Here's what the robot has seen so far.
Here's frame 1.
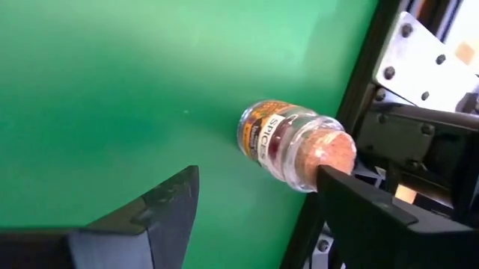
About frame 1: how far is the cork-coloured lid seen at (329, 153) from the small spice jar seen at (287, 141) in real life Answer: 1.9 centimetres.
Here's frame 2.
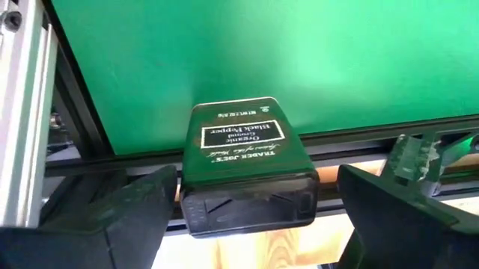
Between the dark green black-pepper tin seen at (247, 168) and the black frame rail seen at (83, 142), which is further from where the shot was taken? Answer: The black frame rail.
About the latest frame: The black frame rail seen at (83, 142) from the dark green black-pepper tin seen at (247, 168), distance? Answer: 13.4 centimetres.
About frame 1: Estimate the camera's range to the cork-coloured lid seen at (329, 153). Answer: 10.3 centimetres.
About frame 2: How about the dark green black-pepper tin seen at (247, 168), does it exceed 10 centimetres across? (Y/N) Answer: N.
